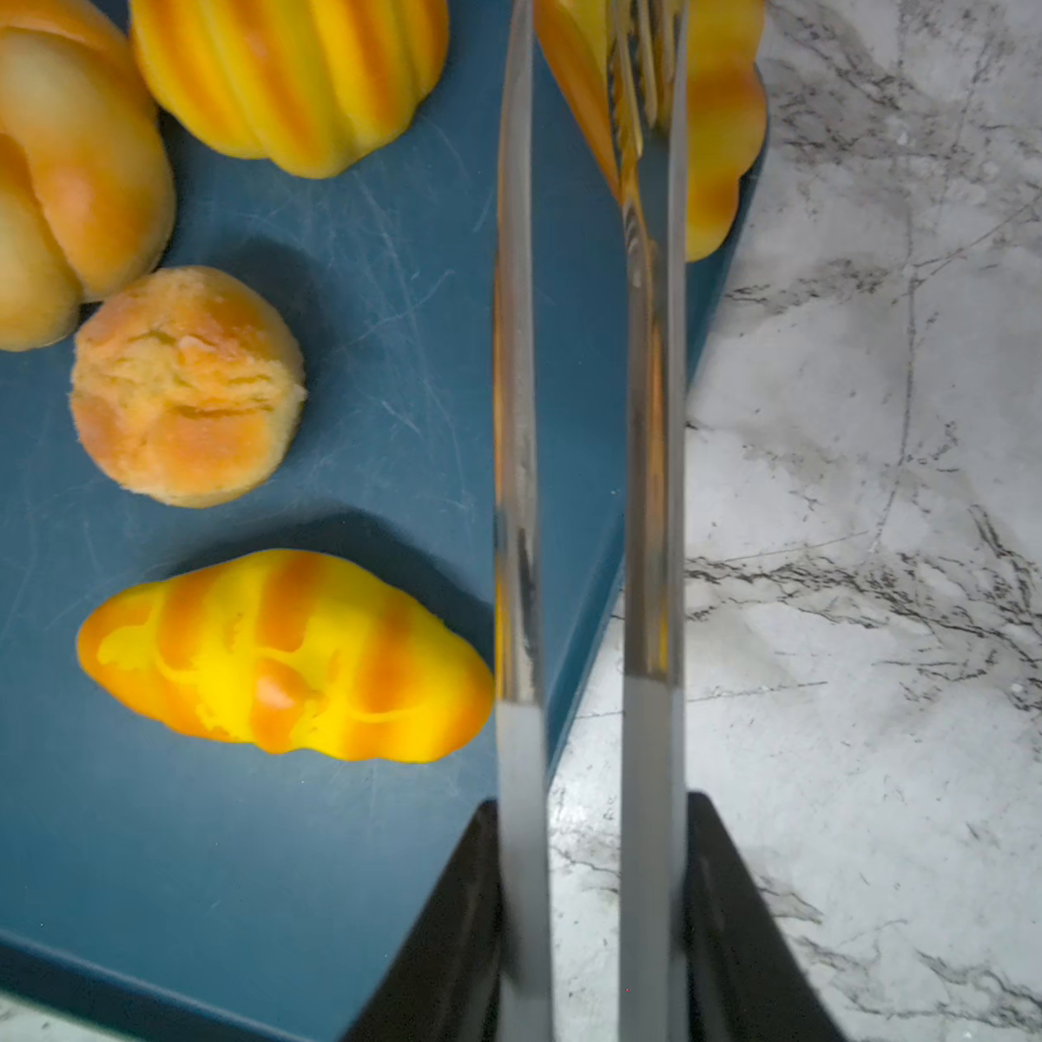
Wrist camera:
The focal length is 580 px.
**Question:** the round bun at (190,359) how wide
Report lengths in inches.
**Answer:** Best guess: 2.6 inches.

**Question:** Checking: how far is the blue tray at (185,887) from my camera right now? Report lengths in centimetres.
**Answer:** Approximately 21.7 centimetres.

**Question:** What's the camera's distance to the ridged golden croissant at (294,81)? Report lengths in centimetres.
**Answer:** Roughly 16.1 centimetres.

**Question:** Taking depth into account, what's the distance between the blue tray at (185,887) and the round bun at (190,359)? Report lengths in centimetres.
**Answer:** They're about 18.3 centimetres apart.

